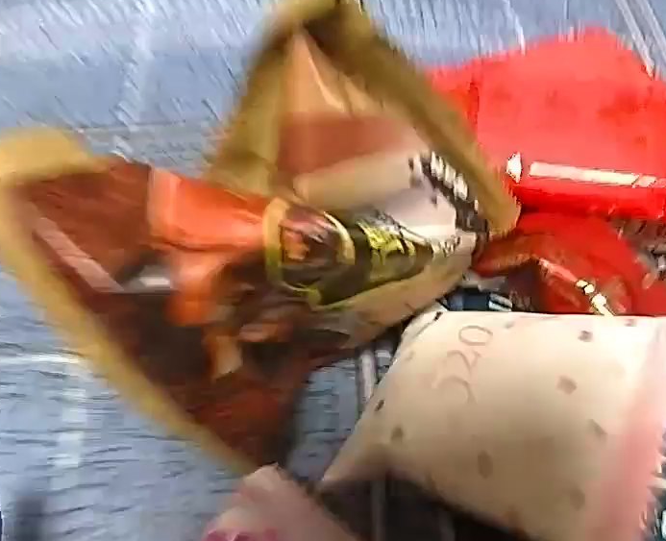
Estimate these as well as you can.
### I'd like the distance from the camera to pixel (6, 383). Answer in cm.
11.9 cm

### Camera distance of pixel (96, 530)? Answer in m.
0.103 m

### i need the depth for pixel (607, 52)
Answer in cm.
13.6 cm

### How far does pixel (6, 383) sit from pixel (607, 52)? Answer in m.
0.169 m

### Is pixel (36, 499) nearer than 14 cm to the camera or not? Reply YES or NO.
YES

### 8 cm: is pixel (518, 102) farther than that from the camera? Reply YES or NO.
YES

